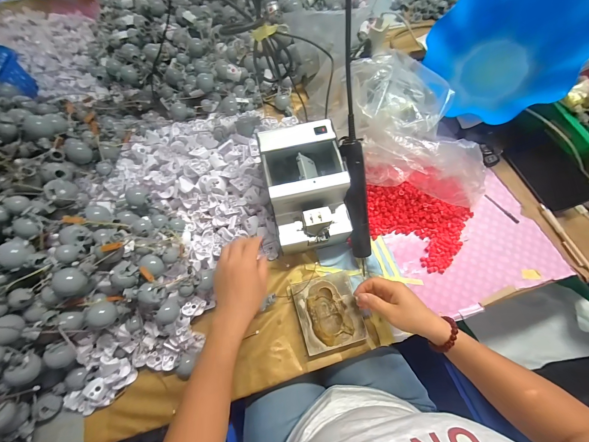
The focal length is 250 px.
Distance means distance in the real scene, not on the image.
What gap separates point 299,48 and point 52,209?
56.2cm

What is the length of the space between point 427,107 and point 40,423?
0.855 metres

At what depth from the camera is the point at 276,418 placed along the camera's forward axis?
17.60 inches

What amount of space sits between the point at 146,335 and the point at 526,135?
2.772 ft

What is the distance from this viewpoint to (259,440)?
1.456 feet

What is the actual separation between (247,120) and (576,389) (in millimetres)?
1119

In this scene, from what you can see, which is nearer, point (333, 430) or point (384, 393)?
point (333, 430)

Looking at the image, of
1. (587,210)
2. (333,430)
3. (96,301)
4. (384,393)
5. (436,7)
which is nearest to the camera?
(333,430)

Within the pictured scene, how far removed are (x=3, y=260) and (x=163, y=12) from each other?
706mm

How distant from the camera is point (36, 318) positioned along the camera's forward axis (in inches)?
14.01

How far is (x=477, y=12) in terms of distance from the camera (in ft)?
1.738

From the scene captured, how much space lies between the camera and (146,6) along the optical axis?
0.657 m

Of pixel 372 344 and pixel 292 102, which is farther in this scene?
pixel 292 102

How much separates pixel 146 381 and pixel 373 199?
521mm

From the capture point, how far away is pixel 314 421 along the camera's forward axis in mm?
388

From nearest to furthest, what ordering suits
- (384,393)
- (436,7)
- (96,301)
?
(96,301), (384,393), (436,7)

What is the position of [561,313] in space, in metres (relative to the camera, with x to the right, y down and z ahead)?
(0.791, 0.273, 0.753)

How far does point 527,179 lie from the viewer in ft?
1.871

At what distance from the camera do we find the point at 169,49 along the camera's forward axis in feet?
2.077

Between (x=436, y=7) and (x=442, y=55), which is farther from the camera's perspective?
(x=436, y=7)

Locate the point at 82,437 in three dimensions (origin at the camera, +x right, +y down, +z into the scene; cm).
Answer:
(-34.6, 35.3, 41.4)

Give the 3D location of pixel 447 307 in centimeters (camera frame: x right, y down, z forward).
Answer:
(28.0, 15.8, 46.4)

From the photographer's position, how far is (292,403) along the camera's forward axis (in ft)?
1.485
